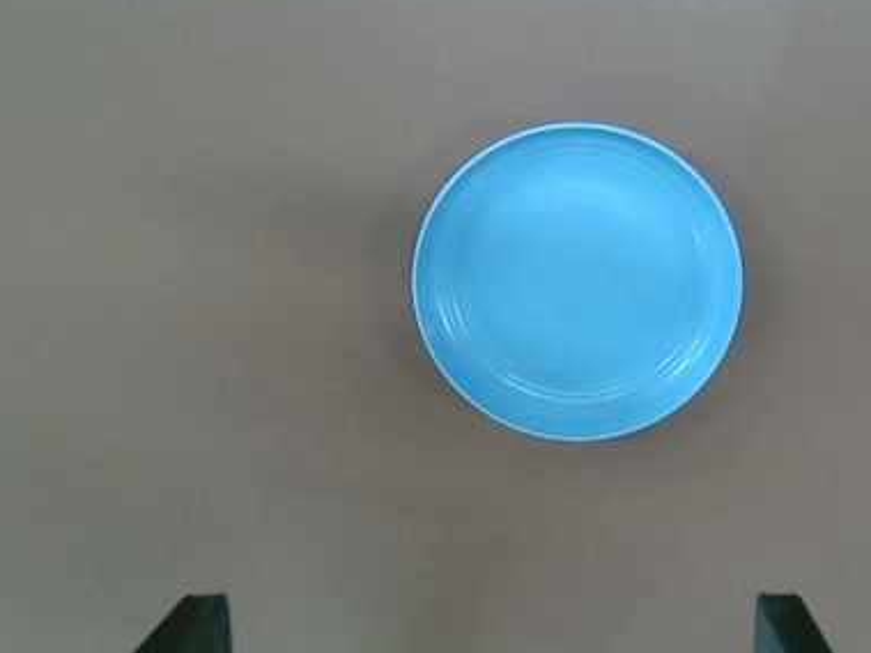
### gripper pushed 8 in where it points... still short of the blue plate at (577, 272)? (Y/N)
Y

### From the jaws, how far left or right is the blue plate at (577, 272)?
Right by 0.026 m

